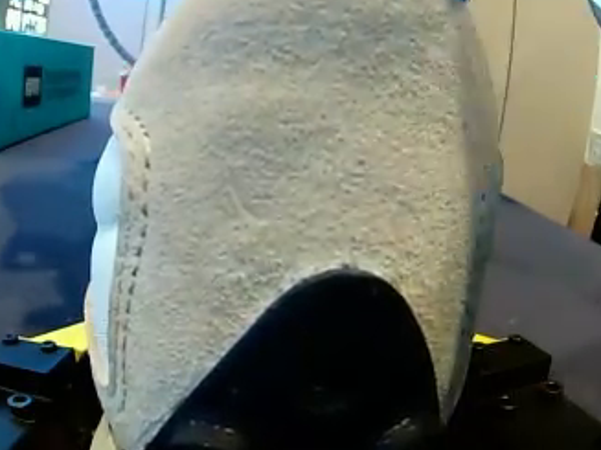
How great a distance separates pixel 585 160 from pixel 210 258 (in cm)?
319.7

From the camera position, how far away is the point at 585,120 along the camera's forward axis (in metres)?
2.218

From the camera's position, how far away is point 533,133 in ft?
7.445

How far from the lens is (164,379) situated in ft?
0.176

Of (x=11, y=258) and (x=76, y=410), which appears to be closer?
(x=76, y=410)

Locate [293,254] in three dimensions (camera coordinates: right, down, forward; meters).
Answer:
(-0.001, 0.004, 0.053)

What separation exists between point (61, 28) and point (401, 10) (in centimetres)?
279.2

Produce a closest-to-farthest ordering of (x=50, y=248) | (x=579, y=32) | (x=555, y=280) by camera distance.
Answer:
(x=50, y=248) < (x=555, y=280) < (x=579, y=32)

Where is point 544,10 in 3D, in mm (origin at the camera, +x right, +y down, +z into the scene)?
(1697, -1352, 1937)

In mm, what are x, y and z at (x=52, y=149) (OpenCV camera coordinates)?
(-293, -82, 387)

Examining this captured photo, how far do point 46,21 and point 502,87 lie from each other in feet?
10.103

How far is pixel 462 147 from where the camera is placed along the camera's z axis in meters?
0.055

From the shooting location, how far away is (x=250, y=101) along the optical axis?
0.162 ft

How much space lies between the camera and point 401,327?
2.13 inches

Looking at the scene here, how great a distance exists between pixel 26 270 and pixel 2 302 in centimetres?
3.1

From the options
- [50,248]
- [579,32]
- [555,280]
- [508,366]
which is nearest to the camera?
[508,366]

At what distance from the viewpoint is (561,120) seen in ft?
7.310

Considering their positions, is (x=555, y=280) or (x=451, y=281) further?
(x=555, y=280)

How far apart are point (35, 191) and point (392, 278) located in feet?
0.999

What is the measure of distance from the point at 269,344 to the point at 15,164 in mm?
389

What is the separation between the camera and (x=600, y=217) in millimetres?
2014

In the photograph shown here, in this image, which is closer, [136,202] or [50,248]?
[136,202]

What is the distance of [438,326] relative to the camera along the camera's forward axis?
0.059m
